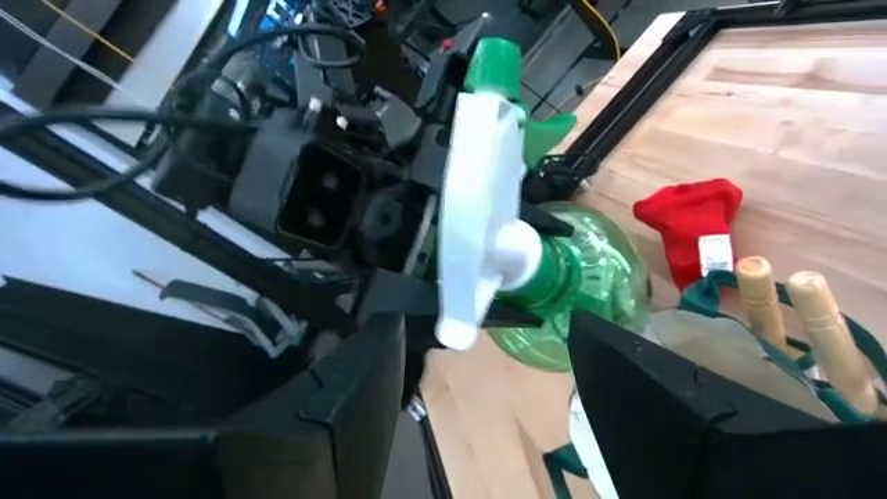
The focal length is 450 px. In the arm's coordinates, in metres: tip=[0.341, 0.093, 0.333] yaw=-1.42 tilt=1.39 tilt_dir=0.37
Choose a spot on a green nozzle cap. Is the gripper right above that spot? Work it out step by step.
Green nozzle cap: at (494, 68)
Where the gripper would land: below the image
Error right in the image ≈ 0.033 m
Error up in the image ≈ 0.061 m
Image right, in the arm's axes = (cos(yaw), sin(yaw)) = (cos(-1.42), sin(-1.42)) = (0.150, -0.989)
Image up, in the arm's axes = (-sin(yaw), cos(yaw)) = (0.989, 0.150)
Move = error right * image right + error up * image up = 0.033 * (0.150, -0.989) + 0.061 * (0.989, 0.150) = (0.065, -0.023) m
New position = tip + move = (0.341, 0.093) + (0.065, -0.023) = (0.406, 0.070) m
Distance to move = sqrt(0.065^2 + (-0.023)^2) = 0.069 m
Lined up (within 0.02 m)? 0.069 >= 0.02, so no
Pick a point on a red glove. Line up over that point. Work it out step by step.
Red glove: at (688, 212)
Where the gripper would land: below the image
Error right in the image ≈ 0.029 m
Error up in the image ≈ 0.313 m
Image right, in the arm's axes = (cos(yaw), sin(yaw)) = (cos(-1.42), sin(-1.42)) = (0.150, -0.989)
Image up, in the arm's axes = (-sin(yaw), cos(yaw)) = (0.989, 0.150)
Move = error right * image right + error up * image up = 0.029 * (0.150, -0.989) + 0.313 * (0.989, 0.150) = (0.314, 0.018) m
New position = tip + move = (0.341, 0.093) + (0.314, 0.018) = (0.655, 0.111) m
Distance to move = sqrt(0.314^2 + 0.018^2) = 0.315 m
Already lined up (within 0.02 m)? 0.315 >= 0.02, so no
